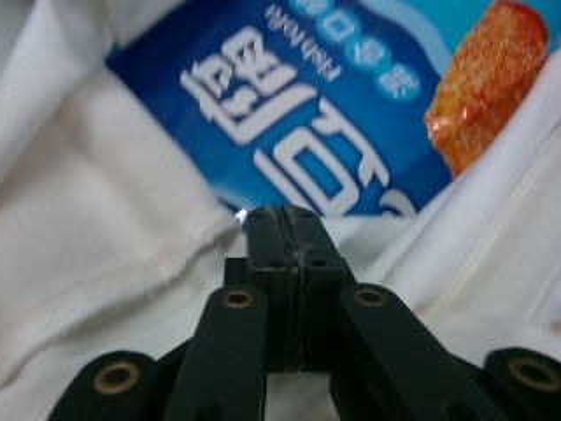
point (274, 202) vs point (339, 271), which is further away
point (274, 202)
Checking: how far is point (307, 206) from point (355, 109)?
approx. 41 millimetres
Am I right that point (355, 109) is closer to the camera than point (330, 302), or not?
no
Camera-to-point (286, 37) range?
approx. 145 millimetres
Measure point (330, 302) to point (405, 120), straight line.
approx. 86 millimetres
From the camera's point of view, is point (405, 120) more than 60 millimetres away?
yes
